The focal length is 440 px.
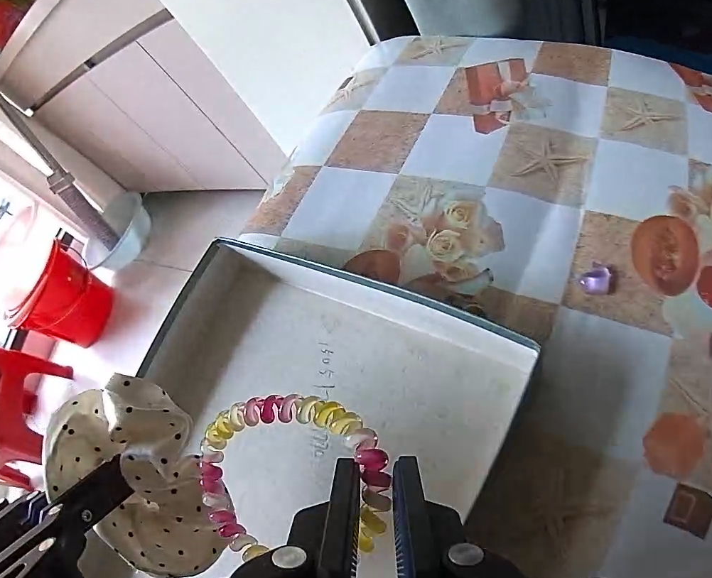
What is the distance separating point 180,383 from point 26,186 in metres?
1.53

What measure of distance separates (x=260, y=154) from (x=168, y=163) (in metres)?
0.41

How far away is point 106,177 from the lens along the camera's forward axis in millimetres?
1459

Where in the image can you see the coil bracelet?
(299, 411)

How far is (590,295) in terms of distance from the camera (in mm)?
205

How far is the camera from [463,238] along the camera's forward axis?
251mm

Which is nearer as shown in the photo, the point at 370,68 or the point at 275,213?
the point at 275,213

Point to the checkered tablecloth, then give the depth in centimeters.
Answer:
(633,177), 22.6 centimeters

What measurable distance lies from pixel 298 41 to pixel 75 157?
4.233ft

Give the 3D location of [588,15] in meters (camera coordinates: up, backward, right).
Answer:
(0.463, -0.535, 0.359)

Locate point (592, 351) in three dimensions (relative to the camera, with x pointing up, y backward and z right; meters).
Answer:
(-0.027, -0.191, 0.115)

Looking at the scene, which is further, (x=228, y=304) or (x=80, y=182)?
(x=80, y=182)

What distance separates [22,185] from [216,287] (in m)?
1.52

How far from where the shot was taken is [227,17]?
1.517 feet

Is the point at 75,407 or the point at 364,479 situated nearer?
the point at 364,479

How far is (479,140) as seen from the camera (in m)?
0.28

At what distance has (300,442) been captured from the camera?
22.2 cm

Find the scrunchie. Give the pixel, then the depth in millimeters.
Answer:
(136, 482), 143 millimeters

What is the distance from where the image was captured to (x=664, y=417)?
0.16 m

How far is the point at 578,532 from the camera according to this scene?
0.501ft

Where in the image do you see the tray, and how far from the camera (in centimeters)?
[477, 368], 20.6 centimeters
